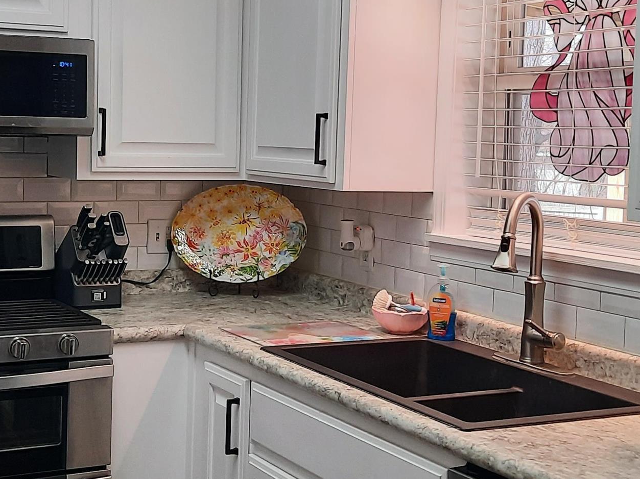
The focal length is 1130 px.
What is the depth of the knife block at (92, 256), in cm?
340.3
